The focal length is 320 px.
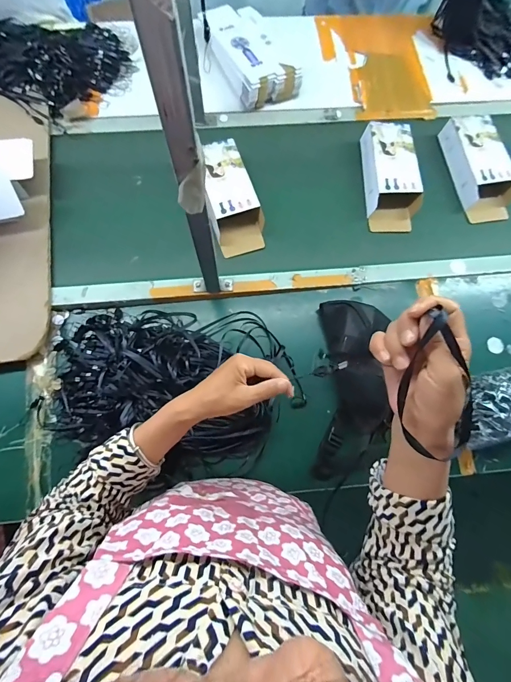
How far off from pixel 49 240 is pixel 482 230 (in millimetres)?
963

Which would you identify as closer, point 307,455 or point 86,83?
point 307,455

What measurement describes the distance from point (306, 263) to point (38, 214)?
0.583 m

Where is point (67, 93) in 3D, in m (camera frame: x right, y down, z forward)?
(-0.463, -0.611, 0.800)

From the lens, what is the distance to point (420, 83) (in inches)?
33.14

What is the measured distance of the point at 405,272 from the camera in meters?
0.711

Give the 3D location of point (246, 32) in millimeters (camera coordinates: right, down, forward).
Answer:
(-22, -778, 820)

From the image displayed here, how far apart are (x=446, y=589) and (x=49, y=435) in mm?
655

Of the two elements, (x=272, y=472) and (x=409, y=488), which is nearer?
(x=409, y=488)

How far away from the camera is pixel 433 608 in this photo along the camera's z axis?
11.61 inches

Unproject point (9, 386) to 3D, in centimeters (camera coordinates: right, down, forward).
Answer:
(-48.5, 9.0, 64.1)

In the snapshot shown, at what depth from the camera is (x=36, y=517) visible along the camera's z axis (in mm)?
332

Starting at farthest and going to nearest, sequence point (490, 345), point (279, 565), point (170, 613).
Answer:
point (490, 345) > point (279, 565) > point (170, 613)

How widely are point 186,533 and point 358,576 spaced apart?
20.5 centimetres

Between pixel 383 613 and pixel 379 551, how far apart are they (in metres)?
0.059

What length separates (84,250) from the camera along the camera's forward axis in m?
0.719

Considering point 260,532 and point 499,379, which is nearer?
point 260,532

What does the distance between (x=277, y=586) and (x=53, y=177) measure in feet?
2.940

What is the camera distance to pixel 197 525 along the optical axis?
310mm

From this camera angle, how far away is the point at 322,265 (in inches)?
28.48

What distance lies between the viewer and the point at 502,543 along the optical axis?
1182mm

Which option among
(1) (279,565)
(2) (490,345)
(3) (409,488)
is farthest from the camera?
(2) (490,345)

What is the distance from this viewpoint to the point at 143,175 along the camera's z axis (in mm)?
761
